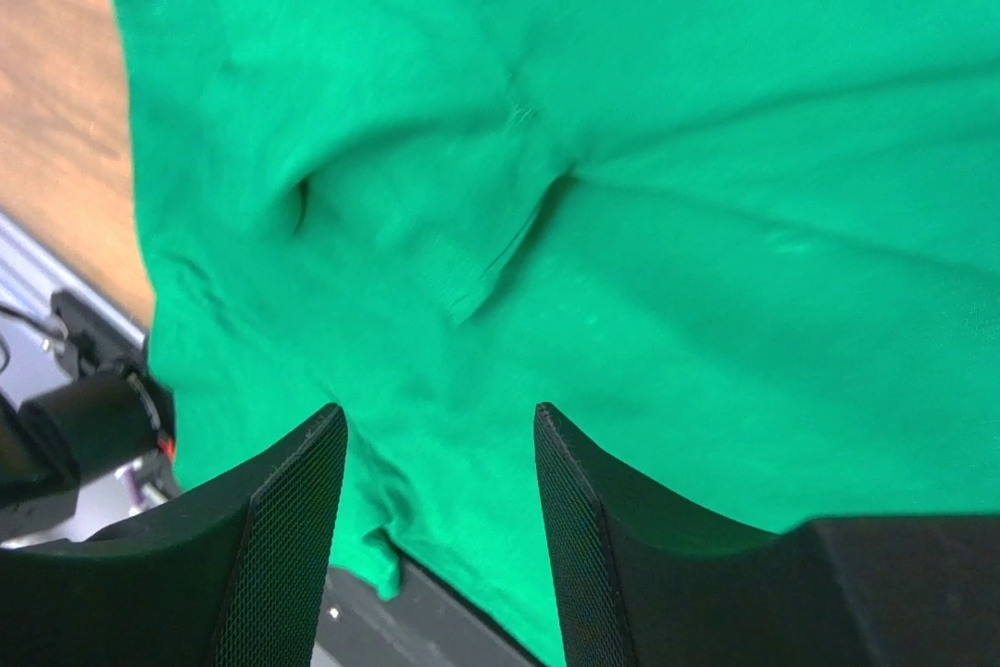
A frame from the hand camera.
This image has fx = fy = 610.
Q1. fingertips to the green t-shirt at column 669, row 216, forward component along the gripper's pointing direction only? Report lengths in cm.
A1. Roughly 6.9 cm ahead of the tips.

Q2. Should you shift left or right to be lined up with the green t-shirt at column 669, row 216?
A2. Confirmed: right.

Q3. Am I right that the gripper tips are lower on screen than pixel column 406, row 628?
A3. No.

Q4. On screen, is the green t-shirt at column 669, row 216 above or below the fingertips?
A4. In the picture, the green t-shirt at column 669, row 216 is above the fingertips.

